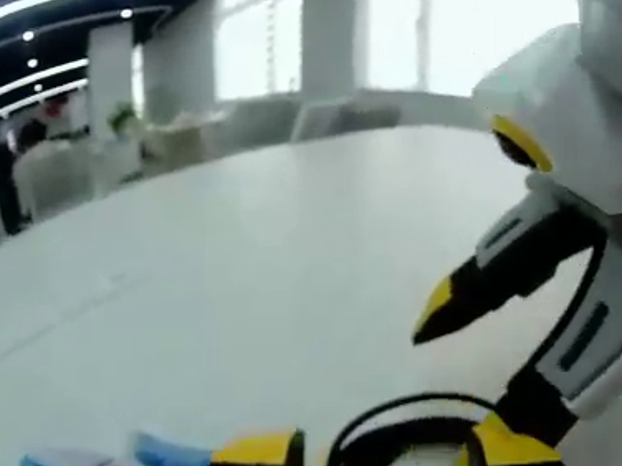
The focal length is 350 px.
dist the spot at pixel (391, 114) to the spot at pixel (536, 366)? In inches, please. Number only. 100.4
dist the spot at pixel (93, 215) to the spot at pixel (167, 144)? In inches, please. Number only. 103.4
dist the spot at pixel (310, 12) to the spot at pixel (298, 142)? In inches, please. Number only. 87.8
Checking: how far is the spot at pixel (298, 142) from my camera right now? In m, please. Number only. 1.241
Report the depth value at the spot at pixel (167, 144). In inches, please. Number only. 119.5
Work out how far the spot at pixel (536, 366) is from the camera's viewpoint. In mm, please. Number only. 98
